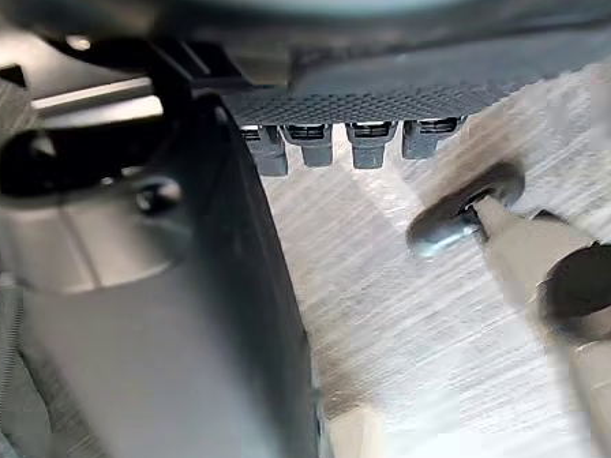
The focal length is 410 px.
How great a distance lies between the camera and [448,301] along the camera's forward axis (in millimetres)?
713

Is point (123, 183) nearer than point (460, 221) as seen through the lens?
Yes

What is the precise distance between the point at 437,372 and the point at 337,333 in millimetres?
209

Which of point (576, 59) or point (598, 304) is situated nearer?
point (576, 59)

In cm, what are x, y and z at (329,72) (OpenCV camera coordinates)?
(0.4, -2.3, 6.2)

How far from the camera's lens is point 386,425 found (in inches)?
34.49

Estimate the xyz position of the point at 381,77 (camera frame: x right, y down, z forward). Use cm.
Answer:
(1.2, -2.3, 6.3)

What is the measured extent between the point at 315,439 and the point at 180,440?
0.086 feet

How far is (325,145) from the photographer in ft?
0.474

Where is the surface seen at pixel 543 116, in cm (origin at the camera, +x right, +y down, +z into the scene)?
(32.5, -15.4, 54.7)

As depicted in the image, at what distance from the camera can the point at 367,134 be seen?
13.2 cm

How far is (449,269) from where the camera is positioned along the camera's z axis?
683mm

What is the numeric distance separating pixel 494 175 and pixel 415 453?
65.4cm

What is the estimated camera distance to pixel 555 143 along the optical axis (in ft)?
1.828

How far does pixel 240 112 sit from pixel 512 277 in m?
0.440

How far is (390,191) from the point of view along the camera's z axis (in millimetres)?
650

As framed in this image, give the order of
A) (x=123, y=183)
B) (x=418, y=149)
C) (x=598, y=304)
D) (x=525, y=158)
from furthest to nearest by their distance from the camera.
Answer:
1. (x=525, y=158)
2. (x=598, y=304)
3. (x=418, y=149)
4. (x=123, y=183)

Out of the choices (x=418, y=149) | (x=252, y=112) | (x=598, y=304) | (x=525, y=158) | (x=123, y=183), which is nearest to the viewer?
(x=123, y=183)

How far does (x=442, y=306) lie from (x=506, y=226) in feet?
0.791

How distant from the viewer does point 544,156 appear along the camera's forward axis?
56.7 cm

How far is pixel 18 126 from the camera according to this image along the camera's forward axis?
738 millimetres

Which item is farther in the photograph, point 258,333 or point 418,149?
point 418,149
